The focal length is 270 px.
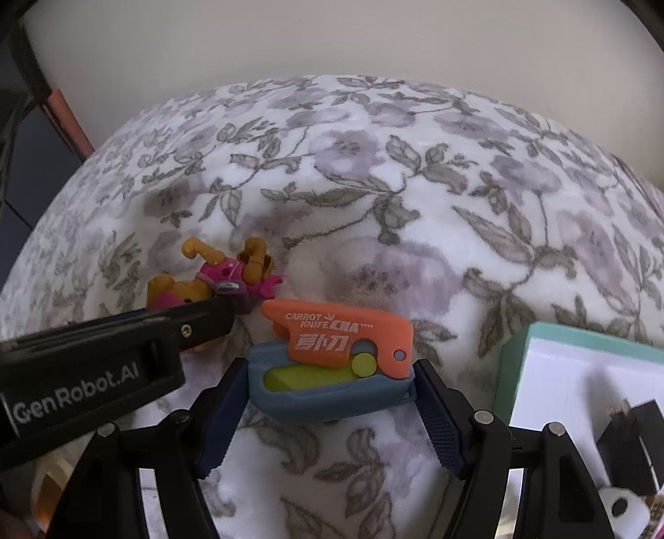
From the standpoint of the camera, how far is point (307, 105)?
0.271 m

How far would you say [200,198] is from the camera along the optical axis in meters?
0.208

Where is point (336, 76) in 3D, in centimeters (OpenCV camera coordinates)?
(0.8, -27.5, 31.8)

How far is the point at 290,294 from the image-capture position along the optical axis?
148 mm

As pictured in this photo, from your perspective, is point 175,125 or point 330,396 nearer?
point 330,396

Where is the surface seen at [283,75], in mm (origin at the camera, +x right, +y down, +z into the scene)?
(-77, -317, 359)

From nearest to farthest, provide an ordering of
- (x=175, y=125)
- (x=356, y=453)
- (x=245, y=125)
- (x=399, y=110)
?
(x=356, y=453) < (x=399, y=110) < (x=245, y=125) < (x=175, y=125)

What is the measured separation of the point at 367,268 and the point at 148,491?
0.622 ft

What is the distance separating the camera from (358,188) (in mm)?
181

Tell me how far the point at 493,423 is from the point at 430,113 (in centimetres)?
26.9

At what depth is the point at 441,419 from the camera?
0.075m

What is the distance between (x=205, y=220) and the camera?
19.2 cm

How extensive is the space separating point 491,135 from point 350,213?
167 millimetres

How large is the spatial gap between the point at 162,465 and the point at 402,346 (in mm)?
94

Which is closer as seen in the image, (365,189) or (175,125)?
(365,189)

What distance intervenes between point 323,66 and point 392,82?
11.5 cm

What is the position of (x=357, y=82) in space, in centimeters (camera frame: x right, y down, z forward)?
(3.3, -24.5, 29.5)

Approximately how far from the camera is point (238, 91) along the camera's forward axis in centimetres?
36.0

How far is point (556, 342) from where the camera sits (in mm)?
93

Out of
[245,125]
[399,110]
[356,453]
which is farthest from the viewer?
[245,125]

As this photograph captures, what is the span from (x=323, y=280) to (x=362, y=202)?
0.060 meters

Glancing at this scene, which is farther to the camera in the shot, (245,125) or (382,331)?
(245,125)

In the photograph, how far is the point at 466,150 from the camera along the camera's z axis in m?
0.192
